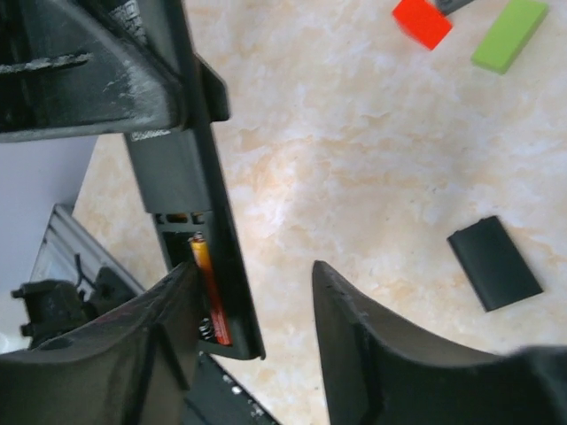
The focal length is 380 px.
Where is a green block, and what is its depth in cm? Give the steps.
Pixel: (509, 34)
Edge pixels: (494, 22), (525, 45)
Size in pixels = √((525 − 494)² + (45 − 22)²) = 39 px
True size ≈ 2.8 cm
Depth = focal length × true size / size in pixels = 380 × 2.8 / 39 = 27.3 cm
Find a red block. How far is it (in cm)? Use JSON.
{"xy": [422, 19], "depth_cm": 31.7}
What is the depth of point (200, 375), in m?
0.444
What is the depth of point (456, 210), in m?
0.303
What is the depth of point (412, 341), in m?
0.074
